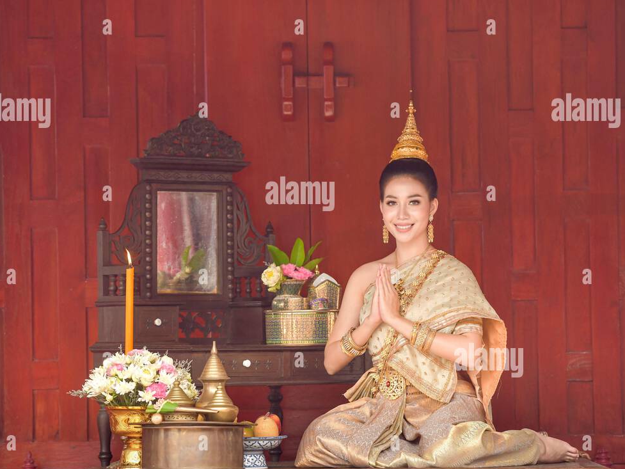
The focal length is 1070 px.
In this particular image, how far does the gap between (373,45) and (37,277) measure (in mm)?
2166

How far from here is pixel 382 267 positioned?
171 inches

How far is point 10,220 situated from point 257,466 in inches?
93.1

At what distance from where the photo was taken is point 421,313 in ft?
14.4

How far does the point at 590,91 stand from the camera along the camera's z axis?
18.9ft

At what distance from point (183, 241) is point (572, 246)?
2091 mm

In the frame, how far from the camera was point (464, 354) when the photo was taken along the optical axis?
4.25 m

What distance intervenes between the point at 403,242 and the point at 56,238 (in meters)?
2.01

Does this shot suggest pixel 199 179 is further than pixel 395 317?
Yes

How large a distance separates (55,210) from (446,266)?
222cm

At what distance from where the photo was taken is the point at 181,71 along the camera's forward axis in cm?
571

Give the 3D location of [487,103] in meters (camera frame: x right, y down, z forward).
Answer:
(0.94, -0.70, 5.77)

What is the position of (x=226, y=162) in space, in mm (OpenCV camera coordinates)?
(-417, -352, 5215)

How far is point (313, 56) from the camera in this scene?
5.76 meters

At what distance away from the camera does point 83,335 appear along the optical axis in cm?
560

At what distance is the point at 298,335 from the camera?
5040 mm

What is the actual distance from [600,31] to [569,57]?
22 cm

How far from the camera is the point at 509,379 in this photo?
568 centimetres

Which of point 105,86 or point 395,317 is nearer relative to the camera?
point 395,317

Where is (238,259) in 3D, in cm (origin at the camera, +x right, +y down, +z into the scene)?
(-36, 12, 527)

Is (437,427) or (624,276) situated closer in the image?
(437,427)
